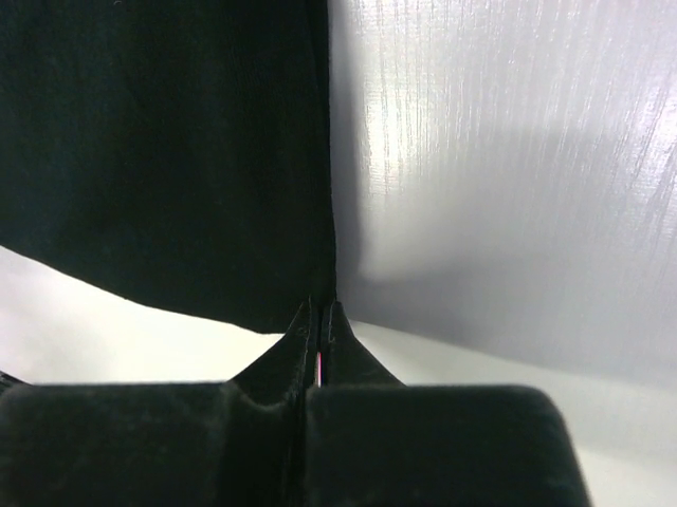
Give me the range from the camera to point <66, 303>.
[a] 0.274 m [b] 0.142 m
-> [a]
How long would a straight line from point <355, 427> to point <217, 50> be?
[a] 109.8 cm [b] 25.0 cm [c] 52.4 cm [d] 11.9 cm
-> [d]
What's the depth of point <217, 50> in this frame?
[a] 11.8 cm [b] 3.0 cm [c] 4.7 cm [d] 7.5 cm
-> [a]
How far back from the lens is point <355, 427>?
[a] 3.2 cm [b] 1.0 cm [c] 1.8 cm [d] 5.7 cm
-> [a]
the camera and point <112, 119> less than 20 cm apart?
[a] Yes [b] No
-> [a]
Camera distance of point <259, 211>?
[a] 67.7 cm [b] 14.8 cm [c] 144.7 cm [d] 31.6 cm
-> [b]
